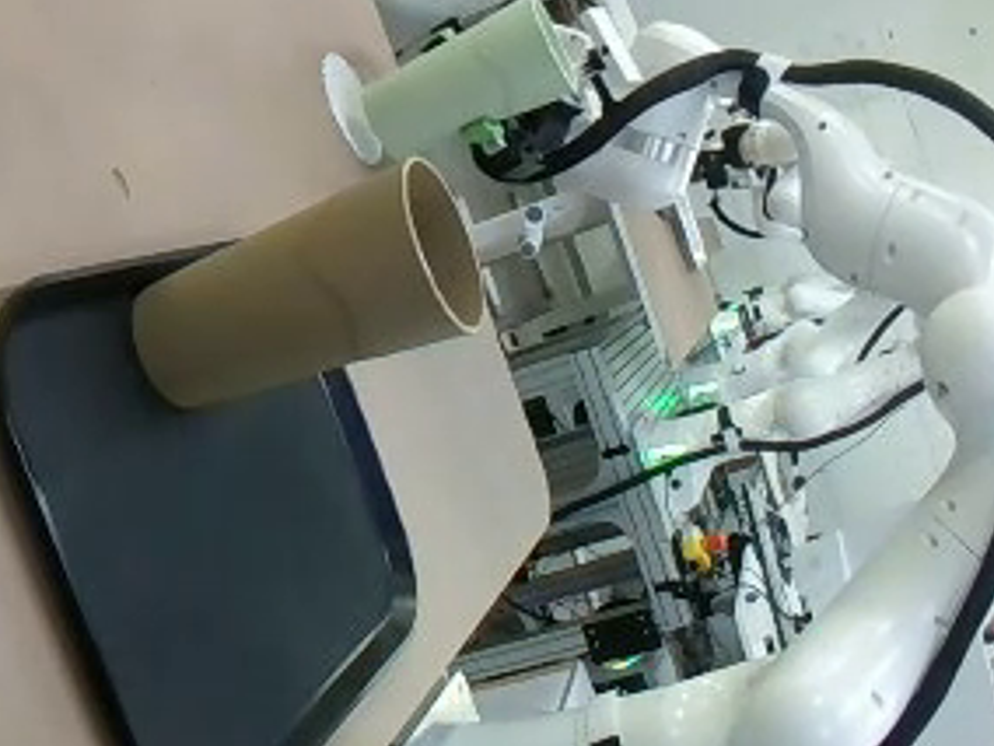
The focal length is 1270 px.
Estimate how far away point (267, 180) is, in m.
0.82
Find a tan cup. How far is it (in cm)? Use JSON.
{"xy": [369, 274], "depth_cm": 54.9}
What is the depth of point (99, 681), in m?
0.51
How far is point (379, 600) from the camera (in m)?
0.79
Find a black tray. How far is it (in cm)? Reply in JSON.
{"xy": [229, 548], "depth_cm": 64.1}
